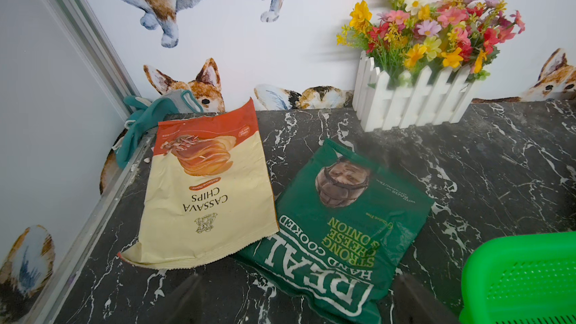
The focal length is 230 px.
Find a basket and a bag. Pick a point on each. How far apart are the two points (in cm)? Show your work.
Basket: pixel (548, 286), depth ≈ 23.2 cm
Bag: pixel (352, 215), depth ≈ 29.7 cm
Offset across the image ≈ 19.4 cm
Depth offset = 29.7 − 23.2 = 6.5 cm
Distance = √(offset across the image² + depth offset²) = √(19.4² + 6.5²) = 20.5 cm
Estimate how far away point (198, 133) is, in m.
0.425
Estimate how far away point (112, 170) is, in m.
0.427
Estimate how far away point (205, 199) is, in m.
0.344
